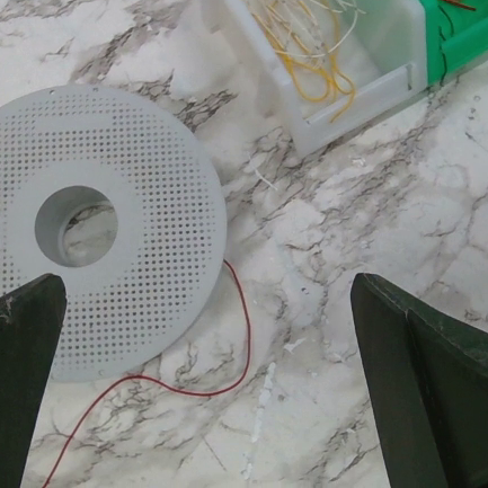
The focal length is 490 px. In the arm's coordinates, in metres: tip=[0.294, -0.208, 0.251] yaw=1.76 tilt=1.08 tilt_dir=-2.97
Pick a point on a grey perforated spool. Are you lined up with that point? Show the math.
Grey perforated spool: pixel (88, 139)
Where the gripper would land if it went straight down: (212, 311)
Offset right in the picture ≈ -0.085 m
Offset up in the picture ≈ 0.114 m
Picture right, in the arm's axes = (cos(yaw), sin(yaw)) = (cos(1.76), sin(1.76)) = (-0.188, 0.982)
Picture up, in the arm's axes = (-sin(yaw), cos(yaw)) = (-0.982, -0.188)
Move = offset right × picture right + offset up × picture up = -0.085 × (-0.188, 0.982) + 0.114 × (-0.982, -0.188) = (-0.096, -0.105) m
Goal = tip + move = (0.294, -0.208) + (-0.096, -0.105) = (0.198, -0.313) m
Length of the move = √((-0.096)² + (-0.105)²) = 0.142 m
Lined up (within 0.02 m)? 0.142 ≥ 0.02, so no
